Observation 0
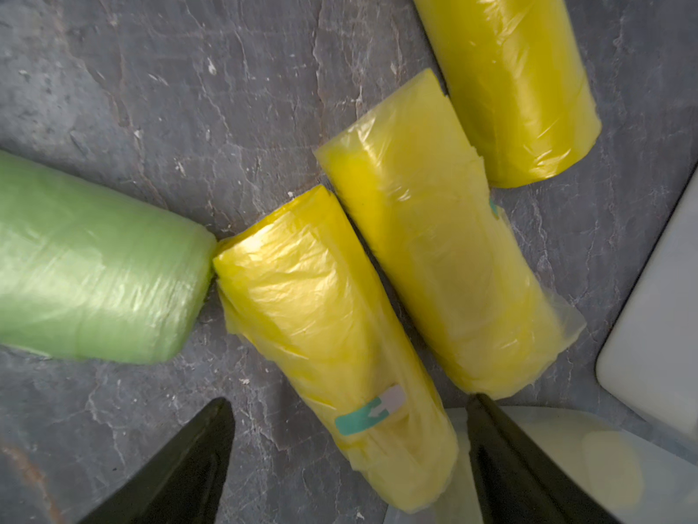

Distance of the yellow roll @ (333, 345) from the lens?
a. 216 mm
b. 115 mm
b
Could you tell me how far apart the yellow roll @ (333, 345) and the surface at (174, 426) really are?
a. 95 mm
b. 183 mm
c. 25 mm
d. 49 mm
a
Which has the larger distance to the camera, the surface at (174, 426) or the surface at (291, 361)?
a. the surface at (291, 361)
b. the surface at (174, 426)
b
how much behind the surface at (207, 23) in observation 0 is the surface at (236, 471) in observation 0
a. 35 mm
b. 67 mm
a
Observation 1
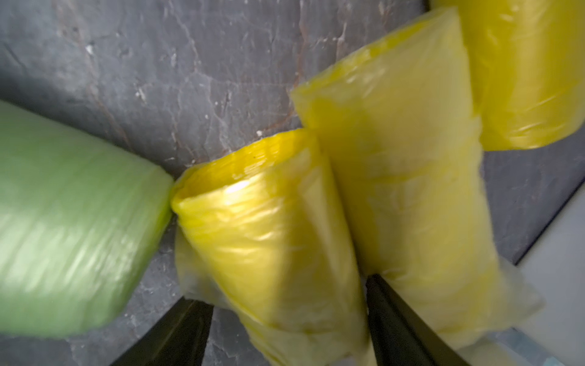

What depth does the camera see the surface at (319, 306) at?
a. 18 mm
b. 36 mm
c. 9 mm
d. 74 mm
d
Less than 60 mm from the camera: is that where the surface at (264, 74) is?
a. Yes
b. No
b
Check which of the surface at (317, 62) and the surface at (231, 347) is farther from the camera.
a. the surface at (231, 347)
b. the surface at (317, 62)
a
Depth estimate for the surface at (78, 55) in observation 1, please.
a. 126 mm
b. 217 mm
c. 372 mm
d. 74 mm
d
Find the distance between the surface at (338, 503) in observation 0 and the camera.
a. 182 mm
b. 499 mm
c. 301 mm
a
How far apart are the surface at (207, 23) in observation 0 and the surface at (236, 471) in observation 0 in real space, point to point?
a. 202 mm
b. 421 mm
a
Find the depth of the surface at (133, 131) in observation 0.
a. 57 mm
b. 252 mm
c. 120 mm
c
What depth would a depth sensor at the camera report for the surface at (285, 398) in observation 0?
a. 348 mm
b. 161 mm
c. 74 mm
b
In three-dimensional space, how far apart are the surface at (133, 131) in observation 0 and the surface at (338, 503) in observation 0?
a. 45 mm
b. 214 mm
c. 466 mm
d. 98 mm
b
